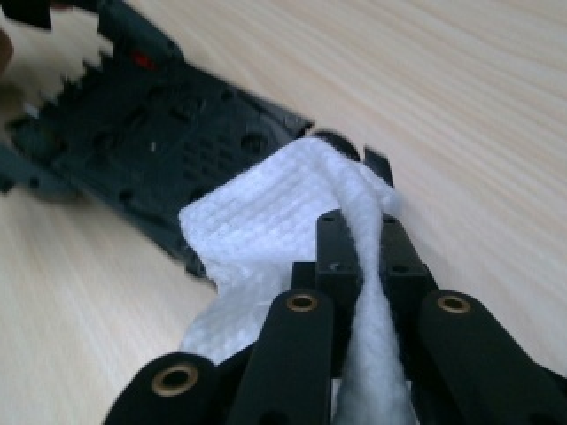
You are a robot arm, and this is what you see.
<question>Is the tissue at pixel 287,220 nearer the camera than the dark chassis at pixel 146,133, or is it the reverse?</question>
<answer>the tissue</answer>
<question>Is pixel 473,176 more distant from the camera than 0.3 m? (yes/no)</question>
<answer>no</answer>
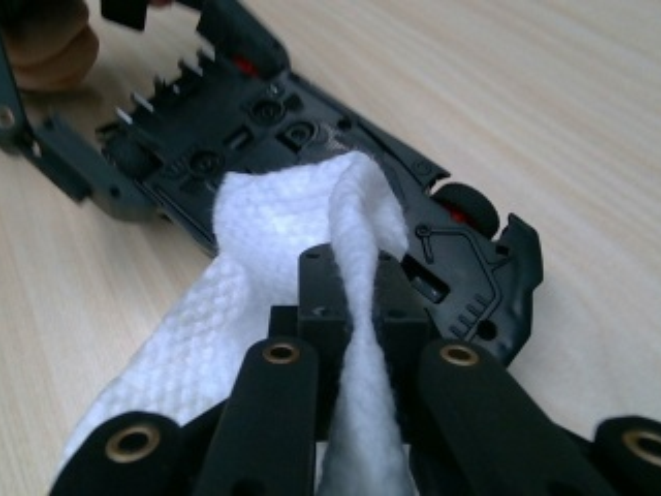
<question>Is the white wipe at pixel 296,234 nearer the camera than pixel 331,368, or is it the reverse?</question>
<answer>pixel 331,368</answer>
<question>Is pixel 312,391 more distant from the camera than 0.027 m? (yes/no)</question>
<answer>yes</answer>
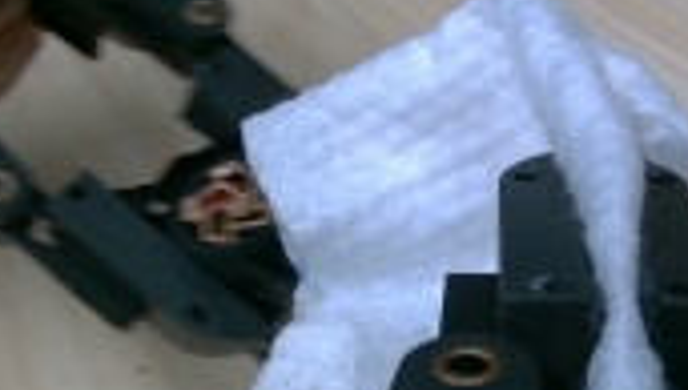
<question>Is pixel 26,239 nearer the camera than the white wet wipe at pixel 452,178, or is it the reverse?</question>
<answer>the white wet wipe at pixel 452,178</answer>
<question>Is pixel 372,174 more distant from the camera than 0.078 m? (yes/no)</question>
<answer>yes</answer>
